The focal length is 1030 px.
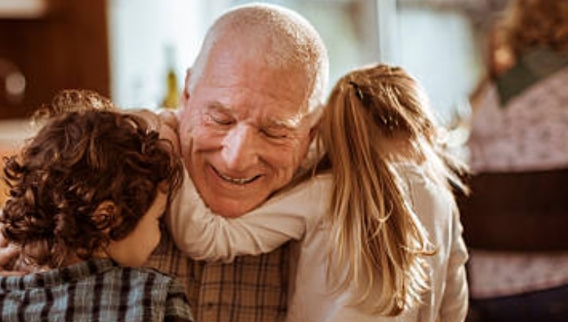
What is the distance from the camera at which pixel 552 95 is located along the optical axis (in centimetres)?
286

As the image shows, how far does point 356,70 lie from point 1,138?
13.8ft

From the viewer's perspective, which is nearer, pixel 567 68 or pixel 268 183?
pixel 268 183

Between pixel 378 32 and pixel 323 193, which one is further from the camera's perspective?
pixel 378 32

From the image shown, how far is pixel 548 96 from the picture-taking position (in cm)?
287

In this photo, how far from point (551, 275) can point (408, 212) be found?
1321 millimetres

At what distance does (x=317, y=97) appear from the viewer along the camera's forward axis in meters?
1.55

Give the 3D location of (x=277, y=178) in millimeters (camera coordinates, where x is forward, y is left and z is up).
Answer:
(1529, 9, -25)

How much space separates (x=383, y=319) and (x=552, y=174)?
111cm

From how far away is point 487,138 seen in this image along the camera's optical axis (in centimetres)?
298

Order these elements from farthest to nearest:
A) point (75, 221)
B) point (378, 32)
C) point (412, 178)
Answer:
point (378, 32)
point (412, 178)
point (75, 221)

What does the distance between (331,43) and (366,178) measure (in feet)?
14.6

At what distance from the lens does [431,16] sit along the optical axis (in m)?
5.43

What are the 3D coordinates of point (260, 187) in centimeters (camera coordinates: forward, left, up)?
(151, 3, -4)

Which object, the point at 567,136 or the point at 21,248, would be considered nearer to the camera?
the point at 21,248

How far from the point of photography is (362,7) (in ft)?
18.7

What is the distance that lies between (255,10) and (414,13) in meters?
4.13

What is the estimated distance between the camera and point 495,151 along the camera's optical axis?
297cm

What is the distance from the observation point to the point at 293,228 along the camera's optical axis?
4.93 ft

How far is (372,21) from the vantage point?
222 inches

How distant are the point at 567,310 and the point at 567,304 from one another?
0.02m

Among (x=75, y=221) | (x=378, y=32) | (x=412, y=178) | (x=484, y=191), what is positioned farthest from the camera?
(x=378, y=32)

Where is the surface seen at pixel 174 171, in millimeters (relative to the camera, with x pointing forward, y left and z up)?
(1436, 154, -15)
